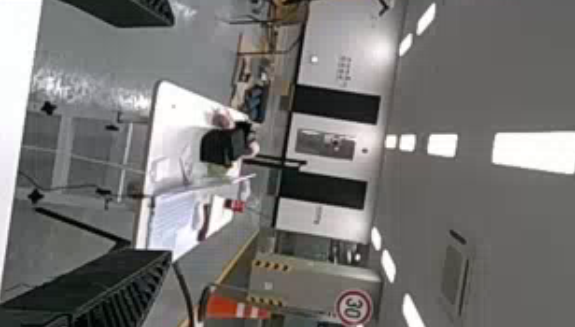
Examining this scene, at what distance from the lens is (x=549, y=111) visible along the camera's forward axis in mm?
2696

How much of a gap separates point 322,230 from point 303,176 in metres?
1.262

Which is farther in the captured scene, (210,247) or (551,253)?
(210,247)

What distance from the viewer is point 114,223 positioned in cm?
253.4

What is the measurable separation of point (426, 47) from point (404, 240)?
3.254 m

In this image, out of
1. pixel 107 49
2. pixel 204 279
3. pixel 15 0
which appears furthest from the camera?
pixel 204 279

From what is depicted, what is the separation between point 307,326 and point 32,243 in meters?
8.164

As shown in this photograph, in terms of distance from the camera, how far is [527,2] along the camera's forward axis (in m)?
3.215

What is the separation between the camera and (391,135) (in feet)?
28.720

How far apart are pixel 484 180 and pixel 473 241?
0.599 m

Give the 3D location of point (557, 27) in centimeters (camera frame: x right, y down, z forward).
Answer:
(196.7, -99.2, 272.4)

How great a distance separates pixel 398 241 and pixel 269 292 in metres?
2.745

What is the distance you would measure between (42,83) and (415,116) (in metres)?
6.002

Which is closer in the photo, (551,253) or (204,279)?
(551,253)

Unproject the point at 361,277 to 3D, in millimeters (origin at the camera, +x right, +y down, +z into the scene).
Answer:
(1435, 2189, 7832)

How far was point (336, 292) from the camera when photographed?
7.842 m

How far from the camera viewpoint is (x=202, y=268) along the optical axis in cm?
515.4

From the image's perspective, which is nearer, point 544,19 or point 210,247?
point 544,19

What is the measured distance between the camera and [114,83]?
91.65 inches

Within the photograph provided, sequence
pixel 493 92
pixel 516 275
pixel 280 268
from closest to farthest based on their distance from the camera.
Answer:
pixel 516 275, pixel 493 92, pixel 280 268

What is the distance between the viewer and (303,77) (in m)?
9.022

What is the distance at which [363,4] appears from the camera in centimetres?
900.9

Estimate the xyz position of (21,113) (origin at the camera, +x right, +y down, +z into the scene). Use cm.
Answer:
(-36.7, -7.1, 58.5)
